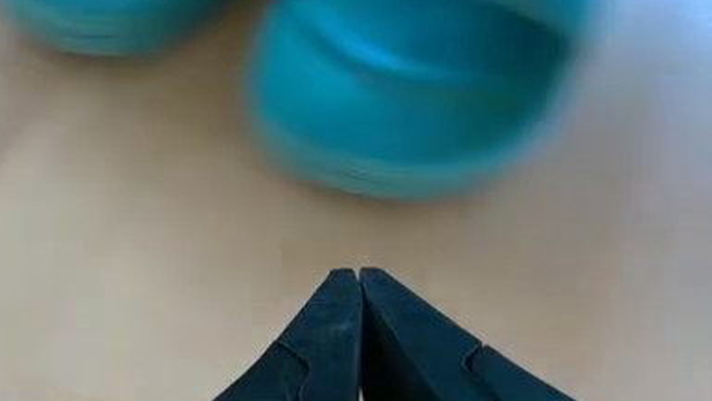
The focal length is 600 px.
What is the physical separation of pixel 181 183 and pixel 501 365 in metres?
0.137

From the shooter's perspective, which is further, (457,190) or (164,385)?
(457,190)

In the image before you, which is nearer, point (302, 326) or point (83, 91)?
point (302, 326)

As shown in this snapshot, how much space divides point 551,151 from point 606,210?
0.026 m

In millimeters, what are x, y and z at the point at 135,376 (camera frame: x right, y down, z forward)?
(-62, 49, 160)

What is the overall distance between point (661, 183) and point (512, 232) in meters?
0.057

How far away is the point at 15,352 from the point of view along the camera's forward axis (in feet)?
0.516

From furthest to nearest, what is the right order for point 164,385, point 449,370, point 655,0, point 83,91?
point 655,0 → point 83,91 → point 164,385 → point 449,370

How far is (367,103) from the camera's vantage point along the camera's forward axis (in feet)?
0.602

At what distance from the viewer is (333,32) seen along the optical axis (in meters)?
0.188

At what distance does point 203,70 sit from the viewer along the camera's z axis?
0.667ft

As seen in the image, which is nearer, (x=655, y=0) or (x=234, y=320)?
(x=234, y=320)

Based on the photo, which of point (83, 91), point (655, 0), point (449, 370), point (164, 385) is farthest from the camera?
point (655, 0)

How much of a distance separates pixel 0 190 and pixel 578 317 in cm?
18.2

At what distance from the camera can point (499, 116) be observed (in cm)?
18.6

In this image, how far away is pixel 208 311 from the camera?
17.0cm

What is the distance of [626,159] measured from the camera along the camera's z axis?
0.213 meters

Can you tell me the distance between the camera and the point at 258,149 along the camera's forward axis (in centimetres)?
19.4

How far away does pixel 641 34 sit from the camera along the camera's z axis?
0.237 m

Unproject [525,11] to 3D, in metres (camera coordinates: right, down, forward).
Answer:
(0.047, -0.053, 0.173)

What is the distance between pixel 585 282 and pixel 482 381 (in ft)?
0.450

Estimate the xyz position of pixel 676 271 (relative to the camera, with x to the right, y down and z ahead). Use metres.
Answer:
(0.099, 0.022, 0.198)

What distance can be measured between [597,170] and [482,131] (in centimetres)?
5.1
